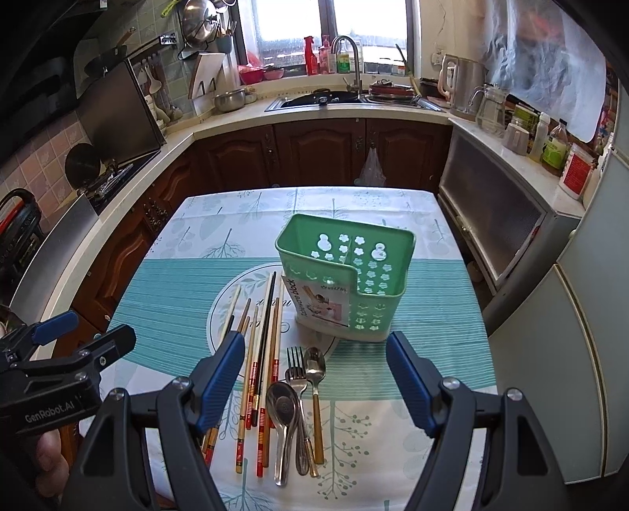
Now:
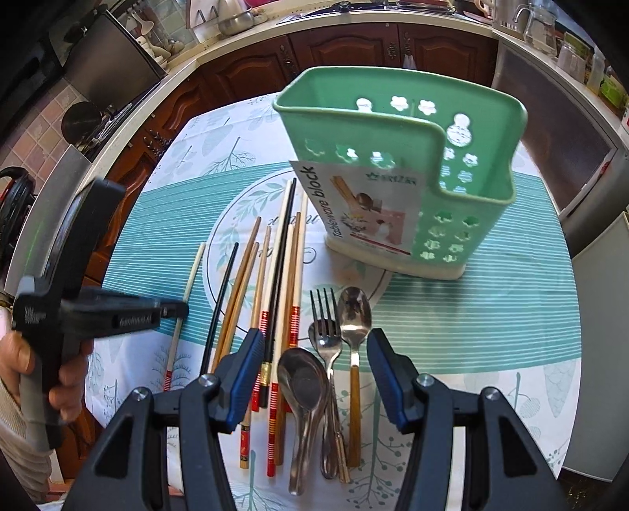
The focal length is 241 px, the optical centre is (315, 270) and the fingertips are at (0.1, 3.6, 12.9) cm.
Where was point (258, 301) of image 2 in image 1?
[250, 355]
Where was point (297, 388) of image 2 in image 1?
[278, 410]
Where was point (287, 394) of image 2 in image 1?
[271, 415]
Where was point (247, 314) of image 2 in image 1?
[243, 364]
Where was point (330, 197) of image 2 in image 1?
[301, 295]
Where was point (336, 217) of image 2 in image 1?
[304, 305]
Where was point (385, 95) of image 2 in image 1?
[336, 233]
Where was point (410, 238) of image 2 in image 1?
[346, 317]
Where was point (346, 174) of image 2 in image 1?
[310, 285]
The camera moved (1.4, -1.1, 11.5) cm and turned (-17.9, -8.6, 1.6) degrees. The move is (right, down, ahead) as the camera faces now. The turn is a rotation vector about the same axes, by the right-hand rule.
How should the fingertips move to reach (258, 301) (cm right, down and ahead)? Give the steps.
Match in image 1: (250, 355)
Lens distortion: too large to triangulate
Depth ≈ 21.5 cm
Right of the camera = (x − centre x) × depth / focal length = (258 − 315) × 21.5 / 241 = -5.1 cm
Down from the camera = (y − centre y) × depth / focal length = (301 − 270) × 21.5 / 241 = 2.8 cm
Offset = (right, down, depth) − fingertips = (-5.1, 2.8, 21.5) − (0.1, 3.6, 12.9) = (-5.2, -0.8, 8.6) cm
Would the fingertips close on that exact spot? no
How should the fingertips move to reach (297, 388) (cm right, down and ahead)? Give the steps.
Match in image 1: (278, 410)
Lens distortion: too large to triangulate
Depth ≈ 16.4 cm
Right of the camera ≈ -1.4 cm
Down from the camera ≈ 8.8 cm
Offset = (right, down, depth) − fingertips = (-1.4, 8.8, 16.4) − (0.1, 3.6, 12.9) = (-1.5, 5.2, 3.5) cm
Would the fingertips close on that exact spot? no
